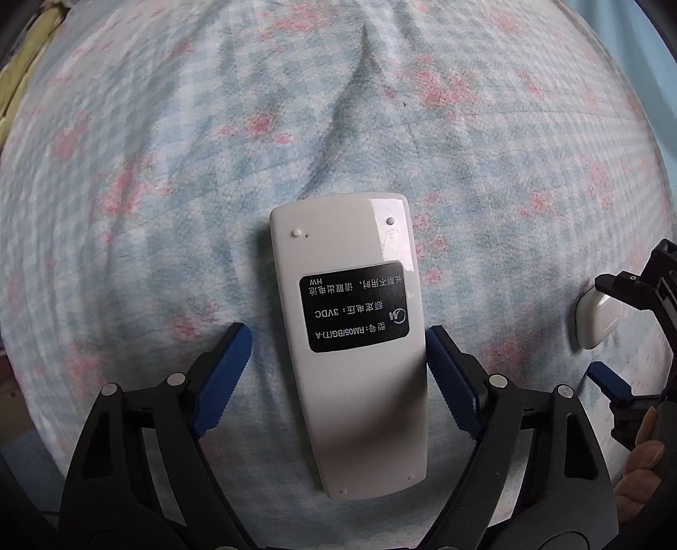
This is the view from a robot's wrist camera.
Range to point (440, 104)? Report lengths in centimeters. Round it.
10cm
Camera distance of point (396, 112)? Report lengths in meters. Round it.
0.10m
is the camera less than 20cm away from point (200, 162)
yes
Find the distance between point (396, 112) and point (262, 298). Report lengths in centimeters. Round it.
10cm
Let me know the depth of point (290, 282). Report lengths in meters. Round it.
0.09m
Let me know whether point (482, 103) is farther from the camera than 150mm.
no
